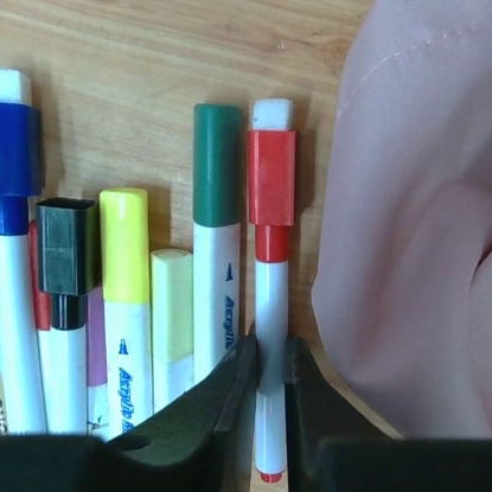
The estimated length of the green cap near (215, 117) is 30 mm.
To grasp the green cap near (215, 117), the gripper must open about 12 mm.
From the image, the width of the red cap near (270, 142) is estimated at 12 mm.
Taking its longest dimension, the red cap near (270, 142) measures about 33 mm.
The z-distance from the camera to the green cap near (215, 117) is 126 mm.
